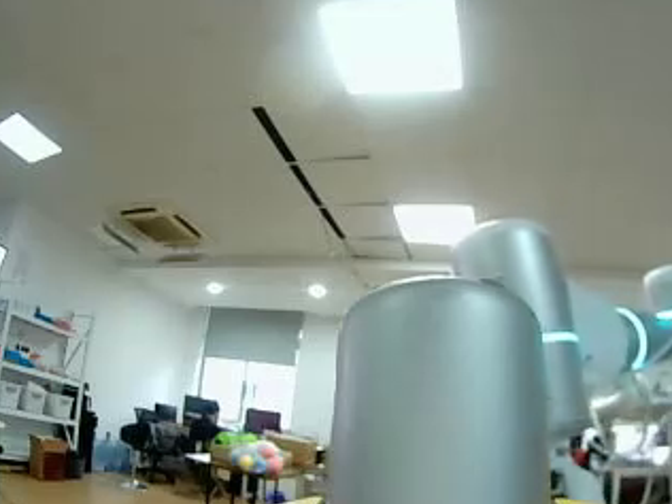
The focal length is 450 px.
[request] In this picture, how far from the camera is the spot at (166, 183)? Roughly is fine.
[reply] approx. 11ft
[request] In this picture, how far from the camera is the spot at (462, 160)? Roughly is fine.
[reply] approx. 9ft
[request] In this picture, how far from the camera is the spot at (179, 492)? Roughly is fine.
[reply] approx. 14ft
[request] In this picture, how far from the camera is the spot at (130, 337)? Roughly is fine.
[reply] approx. 17ft
